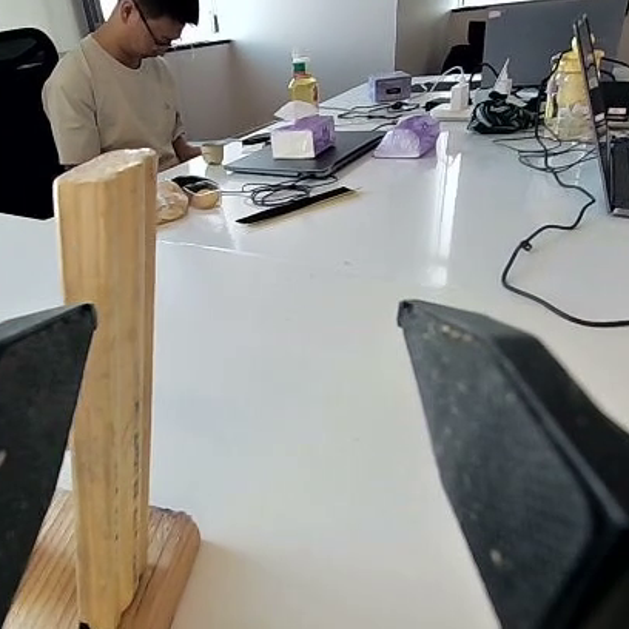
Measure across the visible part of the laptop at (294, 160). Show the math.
True span ≈ 29.2 cm
Opposite edges: (239, 172), (375, 145)
Apparent span = √((375 - 239)² + (172 - 145)²) = 139 px
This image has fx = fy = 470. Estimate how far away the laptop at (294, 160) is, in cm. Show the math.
Depth = focal length × true span / apparent span = 470 × 29.2 / 139 = 98.7 cm
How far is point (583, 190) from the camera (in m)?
0.660
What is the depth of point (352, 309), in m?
0.465
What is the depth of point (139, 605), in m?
0.219
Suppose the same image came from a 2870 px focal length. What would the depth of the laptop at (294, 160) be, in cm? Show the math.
Depth = focal length × true span / apparent span = 2870 × 29.2 / 139 = 602.9 cm
